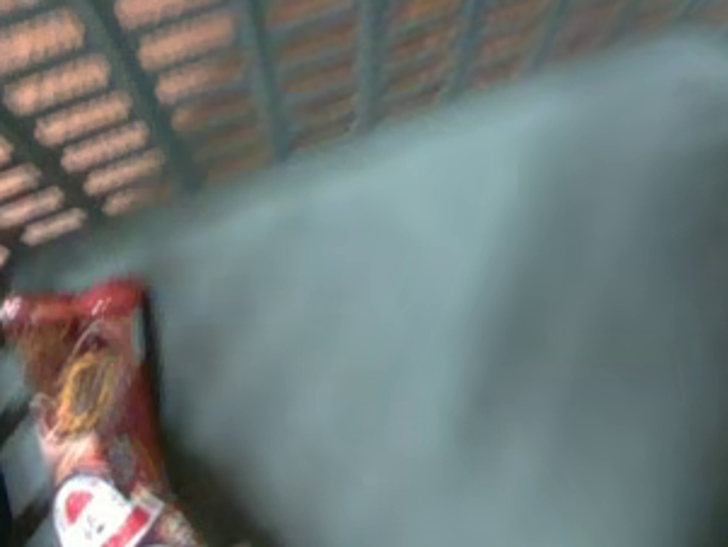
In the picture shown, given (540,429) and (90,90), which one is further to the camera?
(540,429)

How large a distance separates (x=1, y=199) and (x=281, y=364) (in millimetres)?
119

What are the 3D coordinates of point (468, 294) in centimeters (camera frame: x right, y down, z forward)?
(4.2, 0.8, 32.1)

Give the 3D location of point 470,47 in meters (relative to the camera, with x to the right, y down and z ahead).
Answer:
(0.038, -0.080, 0.273)

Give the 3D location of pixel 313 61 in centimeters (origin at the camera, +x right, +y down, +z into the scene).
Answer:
(-1.6, -6.7, 24.4)

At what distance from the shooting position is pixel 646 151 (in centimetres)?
33.3

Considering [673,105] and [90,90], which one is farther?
[673,105]

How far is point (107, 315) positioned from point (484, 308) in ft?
0.483

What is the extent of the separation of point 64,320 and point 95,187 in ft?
0.185

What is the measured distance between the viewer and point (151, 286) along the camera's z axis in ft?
1.029

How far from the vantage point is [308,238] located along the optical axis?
32.0 cm

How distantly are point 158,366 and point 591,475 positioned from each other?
0.174 metres

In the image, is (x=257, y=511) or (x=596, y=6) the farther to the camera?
(x=257, y=511)

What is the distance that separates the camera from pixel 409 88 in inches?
11.38

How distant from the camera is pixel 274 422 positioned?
30.9 cm

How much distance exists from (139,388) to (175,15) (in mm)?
151

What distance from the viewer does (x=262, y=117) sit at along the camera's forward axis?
269 mm

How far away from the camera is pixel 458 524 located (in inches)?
12.06

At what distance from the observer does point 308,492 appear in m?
0.306

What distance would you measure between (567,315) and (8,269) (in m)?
0.220

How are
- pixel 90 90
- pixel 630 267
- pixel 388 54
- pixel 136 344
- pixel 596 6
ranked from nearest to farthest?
1. pixel 90 90
2. pixel 388 54
3. pixel 596 6
4. pixel 136 344
5. pixel 630 267

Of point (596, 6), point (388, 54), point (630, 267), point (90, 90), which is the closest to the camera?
point (90, 90)

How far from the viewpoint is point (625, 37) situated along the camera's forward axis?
0.320m
